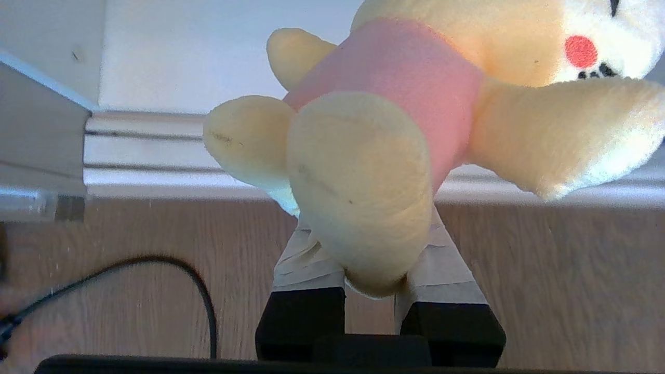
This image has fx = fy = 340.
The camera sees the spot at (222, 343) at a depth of 47.7cm.
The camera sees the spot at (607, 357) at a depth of 56.8cm.
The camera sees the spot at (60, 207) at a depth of 41.8cm.
